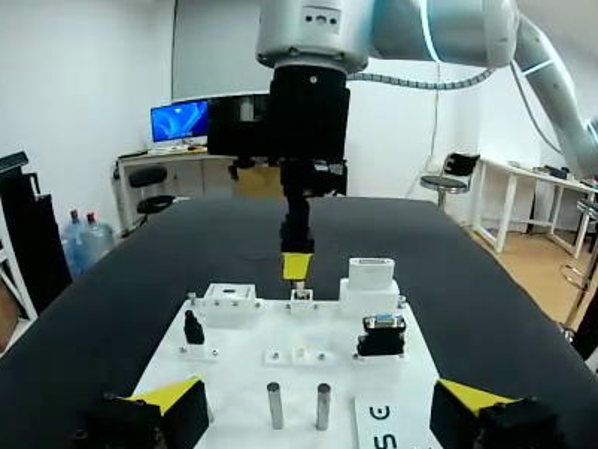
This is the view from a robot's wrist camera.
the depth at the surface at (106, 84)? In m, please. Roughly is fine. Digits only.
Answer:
2.1
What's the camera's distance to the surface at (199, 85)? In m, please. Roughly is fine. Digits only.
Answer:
3.0
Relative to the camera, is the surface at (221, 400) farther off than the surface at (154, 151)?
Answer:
no
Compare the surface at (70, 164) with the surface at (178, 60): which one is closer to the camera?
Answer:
surface at (70, 164)
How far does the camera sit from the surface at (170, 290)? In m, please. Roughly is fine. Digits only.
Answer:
0.4
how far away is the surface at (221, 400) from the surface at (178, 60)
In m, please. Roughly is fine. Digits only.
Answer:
3.6
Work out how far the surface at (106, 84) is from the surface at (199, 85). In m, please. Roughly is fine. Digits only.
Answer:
1.1
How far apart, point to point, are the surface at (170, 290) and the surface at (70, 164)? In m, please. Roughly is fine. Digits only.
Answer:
2.2
